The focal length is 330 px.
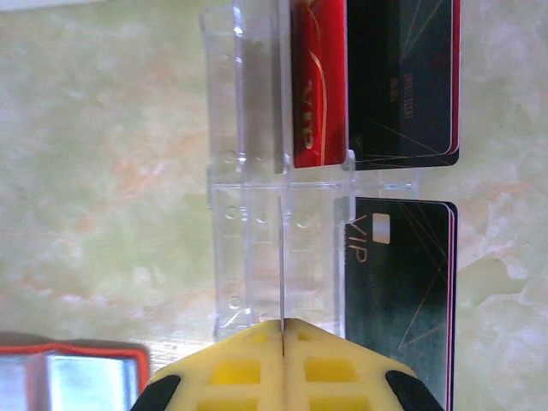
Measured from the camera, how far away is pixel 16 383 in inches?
9.46

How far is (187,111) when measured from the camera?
222mm

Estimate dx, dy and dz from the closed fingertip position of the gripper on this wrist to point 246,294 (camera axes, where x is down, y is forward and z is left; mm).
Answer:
(24, 135, 22)

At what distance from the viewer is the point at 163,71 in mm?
222

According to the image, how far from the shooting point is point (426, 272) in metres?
0.112

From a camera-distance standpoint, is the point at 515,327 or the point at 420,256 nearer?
the point at 420,256

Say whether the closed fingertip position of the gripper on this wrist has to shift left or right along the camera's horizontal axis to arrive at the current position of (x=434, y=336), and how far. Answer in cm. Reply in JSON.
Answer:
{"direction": "right", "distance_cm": 5.2}

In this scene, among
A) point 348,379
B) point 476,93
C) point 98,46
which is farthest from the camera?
point 98,46

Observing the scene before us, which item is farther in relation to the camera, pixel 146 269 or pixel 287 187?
pixel 146 269

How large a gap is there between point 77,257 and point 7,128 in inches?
4.15

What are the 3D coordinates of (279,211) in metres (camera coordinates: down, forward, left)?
(0.003, 0.219, -0.002)

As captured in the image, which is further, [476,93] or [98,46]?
[98,46]

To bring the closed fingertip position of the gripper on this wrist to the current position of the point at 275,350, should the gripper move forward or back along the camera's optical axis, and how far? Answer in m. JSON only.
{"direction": "back", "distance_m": 0.020}

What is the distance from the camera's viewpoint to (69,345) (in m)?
0.247

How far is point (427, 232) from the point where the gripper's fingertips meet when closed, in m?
0.058

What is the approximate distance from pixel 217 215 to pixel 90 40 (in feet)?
0.486

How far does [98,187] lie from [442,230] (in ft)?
0.724

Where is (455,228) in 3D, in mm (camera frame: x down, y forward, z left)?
(7, 104, -56)

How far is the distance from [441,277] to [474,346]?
147mm

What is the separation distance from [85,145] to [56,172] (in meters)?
0.031

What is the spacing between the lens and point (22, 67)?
0.233 meters

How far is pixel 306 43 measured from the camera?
148mm

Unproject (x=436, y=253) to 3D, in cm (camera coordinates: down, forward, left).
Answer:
(1.6, 10.8, -5.2)

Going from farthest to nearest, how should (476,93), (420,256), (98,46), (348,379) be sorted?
(98,46)
(476,93)
(420,256)
(348,379)

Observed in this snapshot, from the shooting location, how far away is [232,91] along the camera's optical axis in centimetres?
21.7

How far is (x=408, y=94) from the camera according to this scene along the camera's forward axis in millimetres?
112

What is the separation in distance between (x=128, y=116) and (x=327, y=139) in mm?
157
